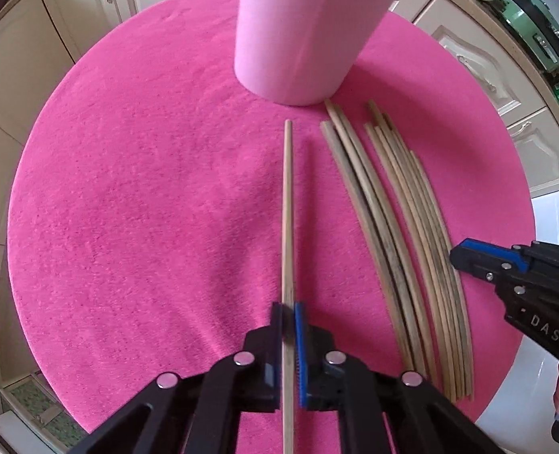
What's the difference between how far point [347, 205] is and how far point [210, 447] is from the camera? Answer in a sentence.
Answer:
The additional distance from the camera to point [347, 205], beyond point [210, 447], is 107 mm.
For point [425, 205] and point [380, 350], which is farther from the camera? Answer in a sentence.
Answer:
When point [425, 205] and point [380, 350] are compared by camera distance, the farther is point [425, 205].
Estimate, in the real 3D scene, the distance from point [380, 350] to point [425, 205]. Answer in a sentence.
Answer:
Point [380, 350] and point [425, 205] are 104 mm apart.
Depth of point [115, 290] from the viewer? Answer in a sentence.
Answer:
The distance between the camera and point [115, 290] comes out to 112 mm.
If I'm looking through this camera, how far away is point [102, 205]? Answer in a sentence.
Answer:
Looking through the camera, point [102, 205] is about 119 mm away.
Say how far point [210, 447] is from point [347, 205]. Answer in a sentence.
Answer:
Between point [210, 447] and point [347, 205], the distance is 137 mm.
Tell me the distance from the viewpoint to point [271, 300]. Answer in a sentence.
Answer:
The estimated depth of point [271, 300] from the camera is 126 mm.
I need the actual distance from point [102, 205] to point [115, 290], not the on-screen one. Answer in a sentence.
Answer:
A string stretched from point [102, 205] to point [115, 290] would measure 50 mm.
